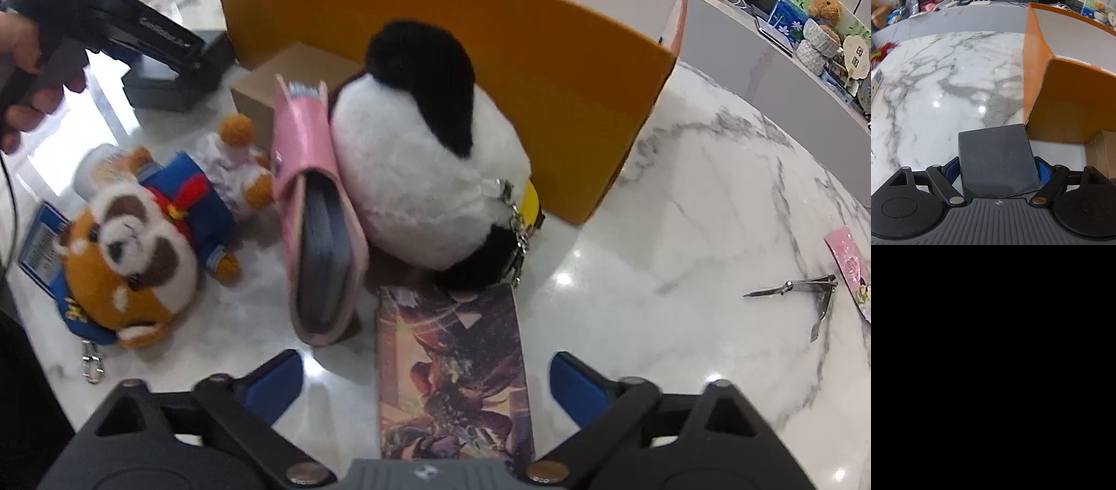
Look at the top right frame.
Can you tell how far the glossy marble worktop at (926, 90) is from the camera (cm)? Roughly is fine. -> 23
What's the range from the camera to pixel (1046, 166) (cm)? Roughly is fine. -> 11
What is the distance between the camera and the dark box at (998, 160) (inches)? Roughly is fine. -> 5
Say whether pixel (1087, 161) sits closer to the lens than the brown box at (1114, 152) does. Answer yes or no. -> No.
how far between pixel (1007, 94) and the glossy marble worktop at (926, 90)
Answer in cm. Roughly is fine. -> 14
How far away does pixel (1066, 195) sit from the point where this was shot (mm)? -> 59
